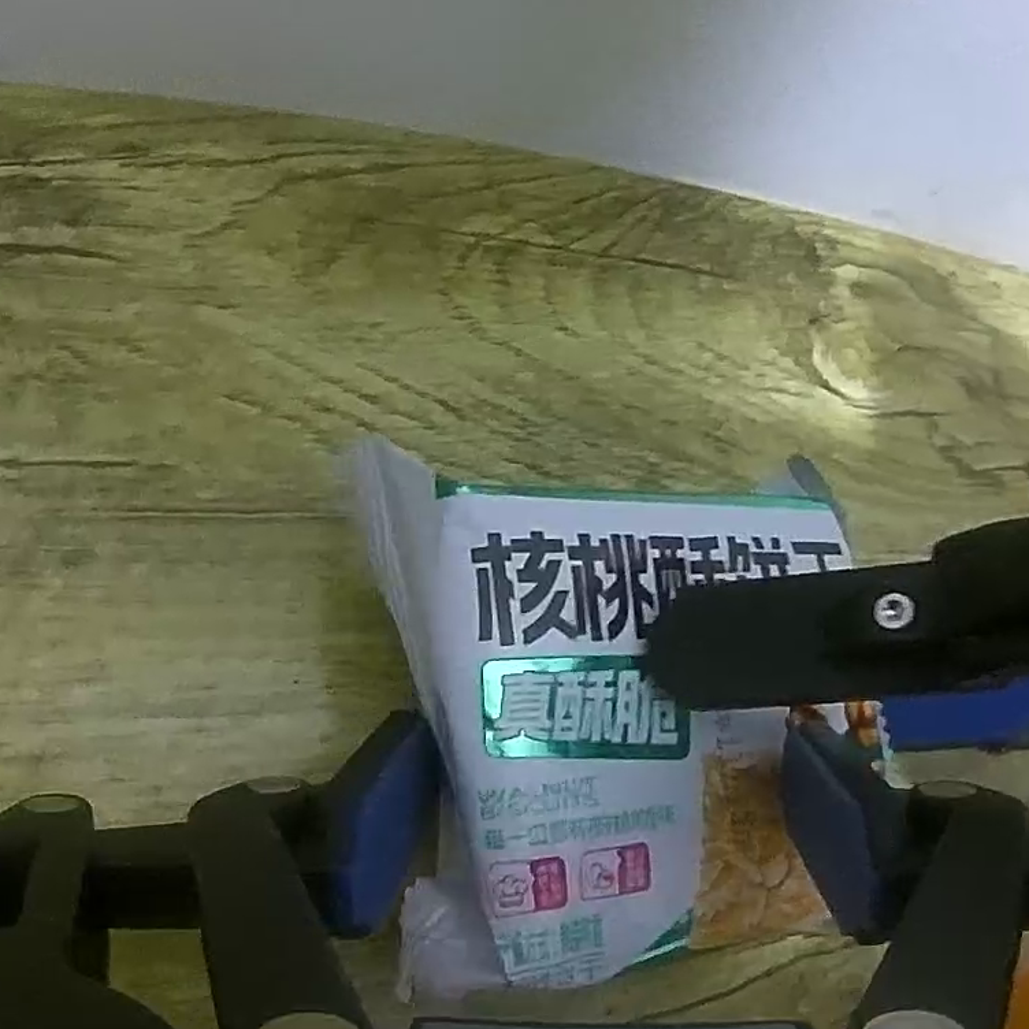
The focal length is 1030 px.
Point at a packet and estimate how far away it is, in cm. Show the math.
Pixel: (612, 834)
Opposite edges: (569, 983), (601, 493)
Apparent size = √((601 − 569)² + (983 − 493)²) = 491 px
Real size ≈ 7.2 cm
Depth = focal length × real size / apparent size = 1030 × 7.2 / 491 = 15.1 cm
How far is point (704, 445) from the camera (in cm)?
22.2
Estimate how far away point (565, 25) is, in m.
0.191
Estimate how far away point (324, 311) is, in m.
0.191
